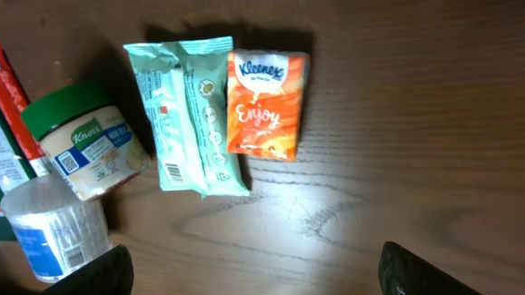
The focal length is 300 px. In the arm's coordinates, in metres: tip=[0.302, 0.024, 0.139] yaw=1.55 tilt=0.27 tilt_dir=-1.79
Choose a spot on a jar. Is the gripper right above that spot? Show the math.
Jar: at (74, 121)
Spot straight below the gripper: (298, 148)
Gap right in the image ≈ -0.161 m
Gap up in the image ≈ 0.016 m
Image right, in the arm's axes = (cos(yaw), sin(yaw)) = (cos(1.55), sin(1.55)) = (0.021, 1.000)
Image up, in the arm's axes = (-sin(yaw), cos(yaw)) = (-1.000, 0.021)
Move = gap right * image right + gap up * image up = -0.161 * (0.021, 1.000) + 0.016 * (-1.000, 0.021) = (-0.019, -0.161) m
New position = tip + move = (0.302, 0.024) + (-0.019, -0.161) = (0.283, -0.137) m
Distance to move = sqrt((-0.019)^2 + (-0.161)^2) = 0.162 m
Lined up (within 0.02 m)? 0.162 >= 0.02, so no
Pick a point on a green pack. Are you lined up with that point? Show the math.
Green pack: at (179, 68)
Spot straight below the gripper: (298, 148)
Gap right in the image ≈ -0.087 m
Gap up in the image ≈ 0.052 m
Image right, in the arm's axes = (cos(yaw), sin(yaw)) = (cos(1.55), sin(1.55)) = (0.021, 1.000)
Image up, in the arm's axes = (-sin(yaw), cos(yaw)) = (-1.000, 0.021)
Move = gap right * image right + gap up * image up = -0.087 * (0.021, 1.000) + 0.052 * (-1.000, 0.021) = (-0.054, -0.086) m
New position = tip + move = (0.302, 0.024) + (-0.054, -0.086) = (0.248, -0.062) m
Distance to move = sqrt((-0.054)^2 + (-0.086)^2) = 0.102 m
Lined up (within 0.02 m)? 0.102 >= 0.02, so no
